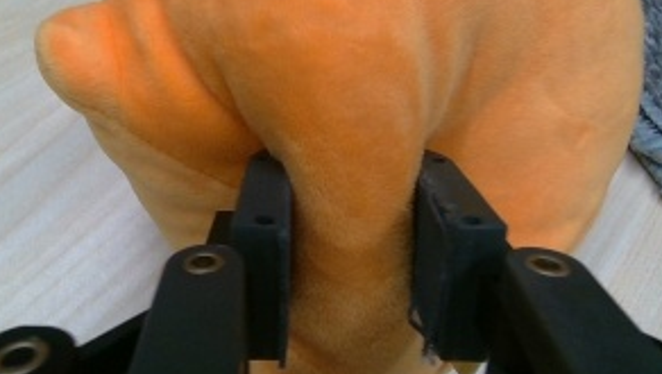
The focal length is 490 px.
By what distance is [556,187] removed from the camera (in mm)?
107

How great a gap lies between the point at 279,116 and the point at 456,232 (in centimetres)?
3.4

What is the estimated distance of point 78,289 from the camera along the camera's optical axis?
0.150m

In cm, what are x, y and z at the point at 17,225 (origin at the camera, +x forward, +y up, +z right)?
(15.5, -1.3, -10.3)

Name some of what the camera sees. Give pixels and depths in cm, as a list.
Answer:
- orange plush toy [357,28]: 7.7 cm

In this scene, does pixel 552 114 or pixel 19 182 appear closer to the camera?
pixel 552 114

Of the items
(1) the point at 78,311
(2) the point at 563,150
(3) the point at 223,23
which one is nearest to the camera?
(3) the point at 223,23

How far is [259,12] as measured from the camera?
7.7cm

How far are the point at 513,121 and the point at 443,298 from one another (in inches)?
1.63

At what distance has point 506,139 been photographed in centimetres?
10.0

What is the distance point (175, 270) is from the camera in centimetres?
6.8

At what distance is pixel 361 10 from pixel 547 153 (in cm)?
5.1

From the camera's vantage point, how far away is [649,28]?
209 millimetres

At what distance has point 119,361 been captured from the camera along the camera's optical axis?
0.213ft

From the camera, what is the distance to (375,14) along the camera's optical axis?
78 millimetres

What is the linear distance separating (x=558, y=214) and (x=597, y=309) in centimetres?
5.2

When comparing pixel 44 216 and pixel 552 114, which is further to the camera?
pixel 44 216

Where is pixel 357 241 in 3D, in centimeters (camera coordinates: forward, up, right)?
(8.9, -1.0, 0.4)
